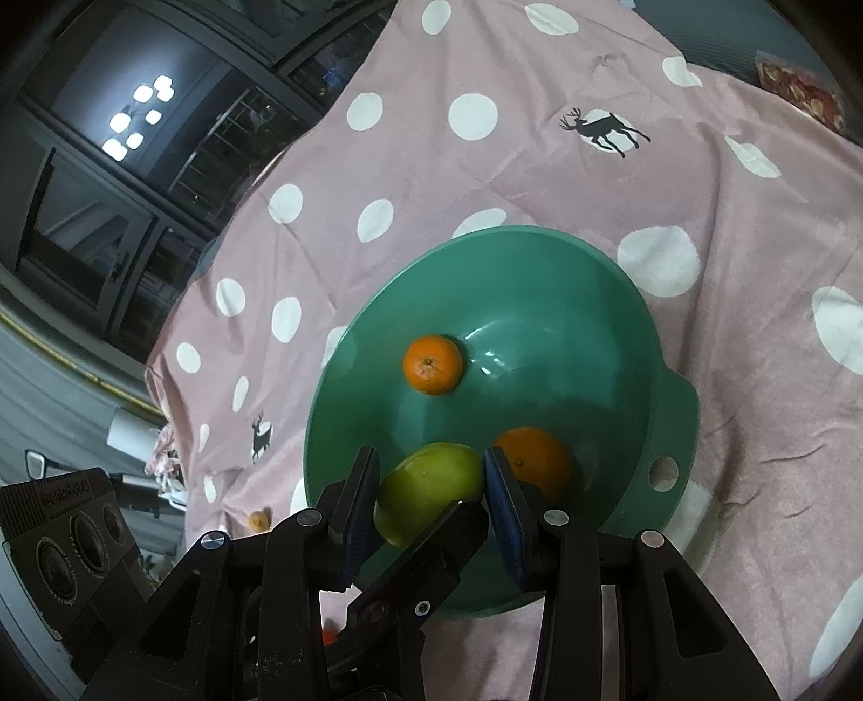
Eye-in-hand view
Query: need width of the orange at pixel (432, 366)
(in cm) Tell me briefly.
Result: Something like 4.2 cm.
Query: I'd like to know which is nearer the camera: the pink spotted cloth or the orange at pixel (432, 366). Tell me briefly.
Result: The orange, I think.
